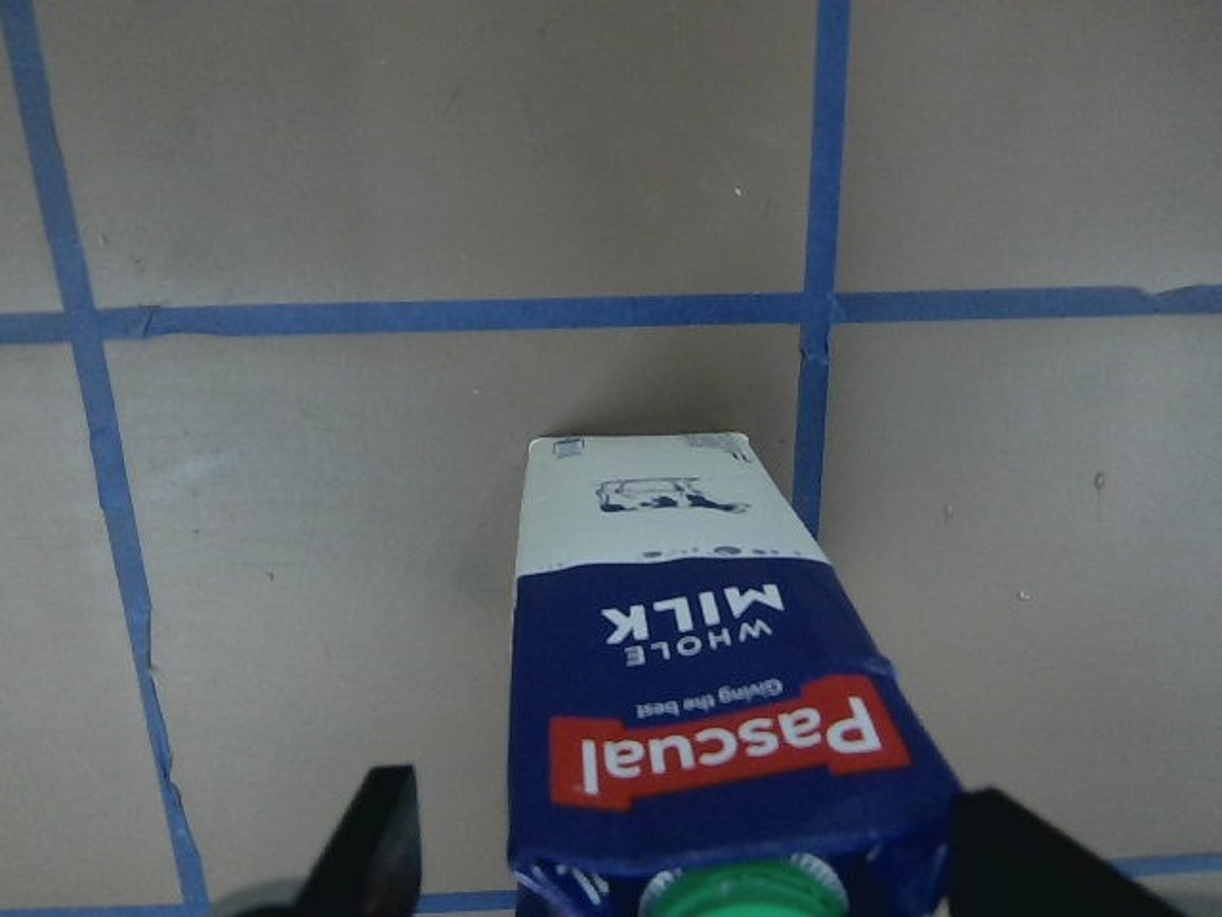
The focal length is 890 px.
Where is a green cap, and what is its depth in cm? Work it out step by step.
Pixel: (799, 887)
Endpoints: (650, 885), (841, 885)
Size in the image = 841 - 650 = 191 px
Physical size ~ 2.9 cm
Distance from the camera = focal length * physical size / size in the image = 890 * 2.9 / 191 = 13.5 cm
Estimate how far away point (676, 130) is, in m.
0.272
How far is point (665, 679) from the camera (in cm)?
16.5
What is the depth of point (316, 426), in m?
0.298
